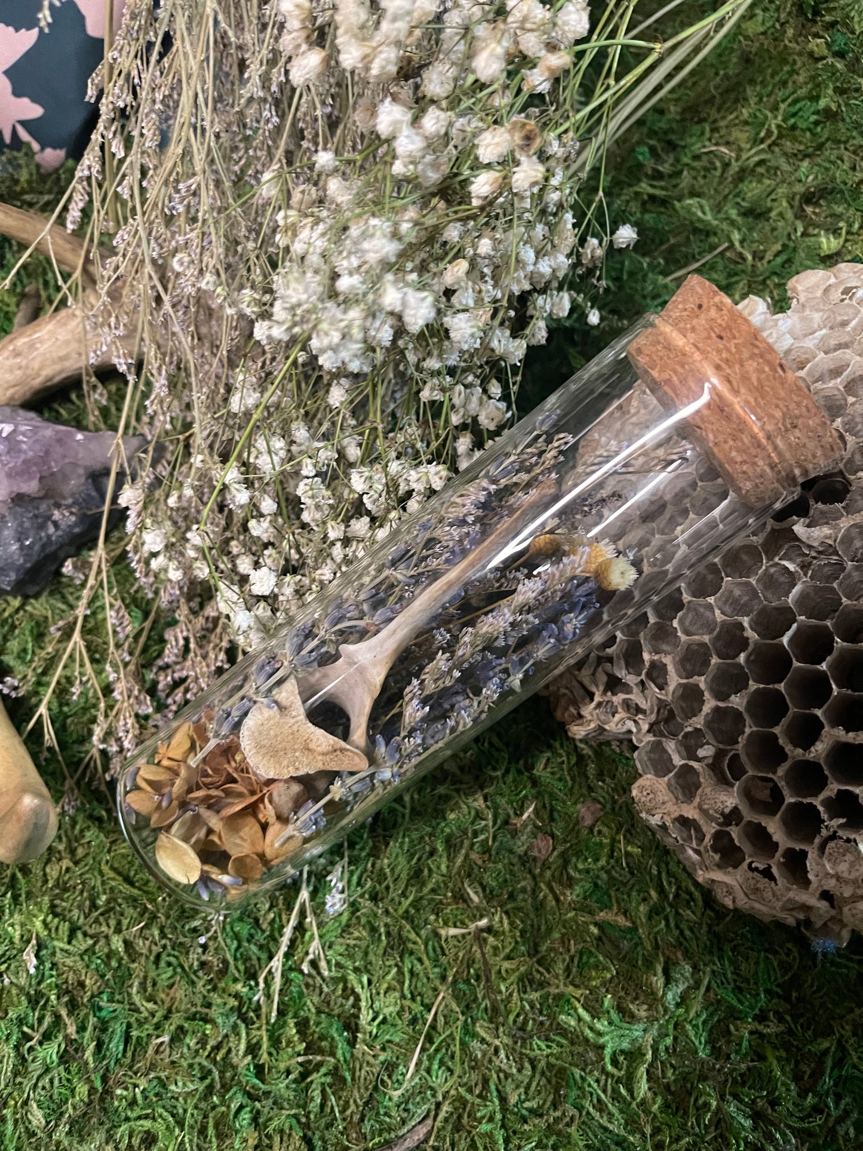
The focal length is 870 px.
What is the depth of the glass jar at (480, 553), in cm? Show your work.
Opposite edges: (157, 875), (780, 357)
Real size: about 13.9 cm
Size in the image = sqrt((780 - 157)^2 + (875 - 357)^2) = 810 px
Depth = focal length * real size / size in the image = 870 * 13.9 / 810 = 14.9 cm
